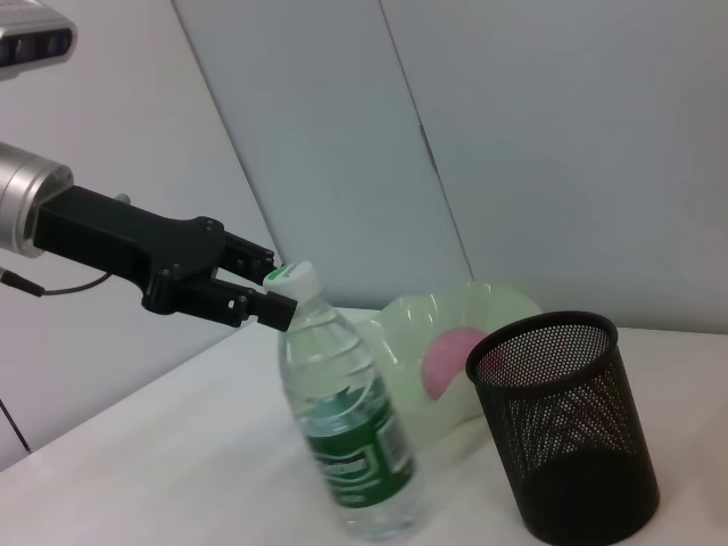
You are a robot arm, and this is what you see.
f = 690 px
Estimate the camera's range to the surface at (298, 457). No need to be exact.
About 57 cm
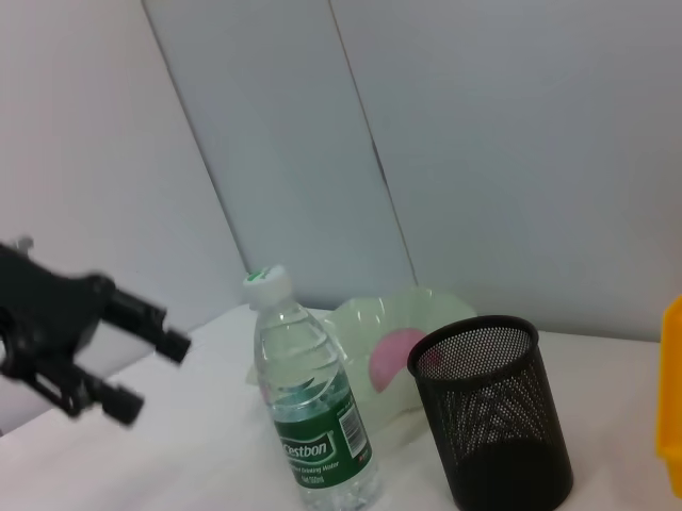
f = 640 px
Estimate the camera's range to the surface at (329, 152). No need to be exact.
About 75 cm
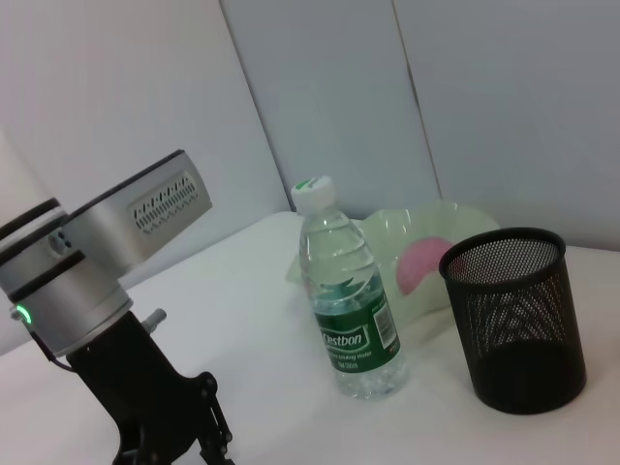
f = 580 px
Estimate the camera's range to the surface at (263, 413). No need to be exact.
About 50 cm
